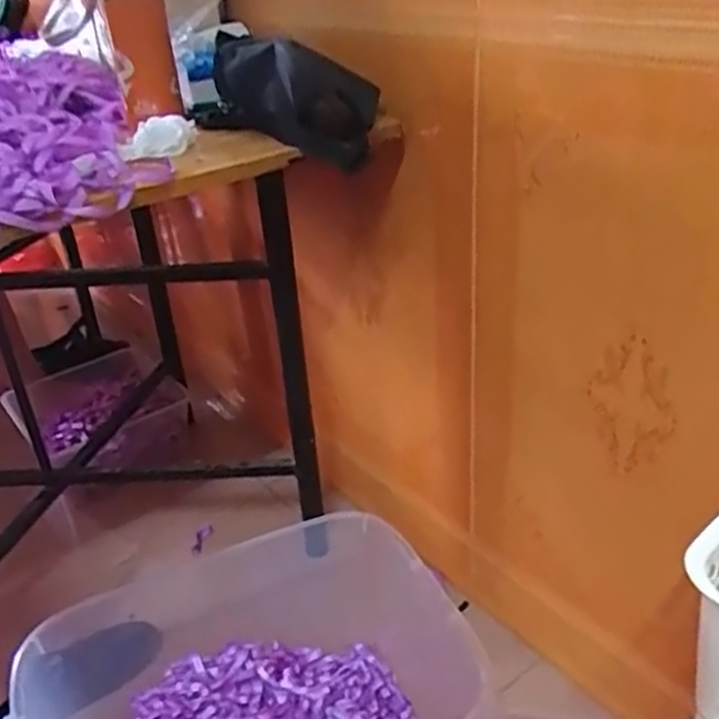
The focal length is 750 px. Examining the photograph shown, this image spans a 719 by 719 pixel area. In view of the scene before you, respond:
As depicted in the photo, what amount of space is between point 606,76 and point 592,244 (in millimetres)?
162

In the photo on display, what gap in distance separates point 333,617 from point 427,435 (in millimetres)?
340

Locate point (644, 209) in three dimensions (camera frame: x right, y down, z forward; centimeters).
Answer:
(26.5, -13.9, 69.9)

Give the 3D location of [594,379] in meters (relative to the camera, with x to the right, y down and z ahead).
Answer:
(0.254, 0.021, 0.814)

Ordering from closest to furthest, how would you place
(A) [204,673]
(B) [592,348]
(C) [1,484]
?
(B) [592,348], (A) [204,673], (C) [1,484]

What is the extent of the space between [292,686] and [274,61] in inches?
29.59

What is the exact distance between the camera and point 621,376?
759mm

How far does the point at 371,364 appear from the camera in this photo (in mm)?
1269

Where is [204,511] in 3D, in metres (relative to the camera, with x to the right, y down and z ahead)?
(-0.277, 0.272, 1.345)

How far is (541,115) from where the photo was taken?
701 mm

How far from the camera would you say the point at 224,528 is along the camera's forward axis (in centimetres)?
133.1

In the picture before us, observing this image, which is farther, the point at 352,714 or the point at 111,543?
the point at 111,543

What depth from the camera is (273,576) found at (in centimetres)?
122.1

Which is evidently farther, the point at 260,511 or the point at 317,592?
the point at 260,511

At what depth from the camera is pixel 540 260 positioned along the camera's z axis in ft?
2.668

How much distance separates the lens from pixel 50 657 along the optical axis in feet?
3.450

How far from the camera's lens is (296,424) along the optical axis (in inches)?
44.46

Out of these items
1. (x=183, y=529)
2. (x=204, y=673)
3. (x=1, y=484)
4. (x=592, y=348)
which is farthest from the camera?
(x=183, y=529)

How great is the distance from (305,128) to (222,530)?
751 mm

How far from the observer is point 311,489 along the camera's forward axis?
1.135m

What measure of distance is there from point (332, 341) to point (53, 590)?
23.47 inches

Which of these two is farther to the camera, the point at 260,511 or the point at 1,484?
the point at 260,511

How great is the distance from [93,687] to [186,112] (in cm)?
79.0
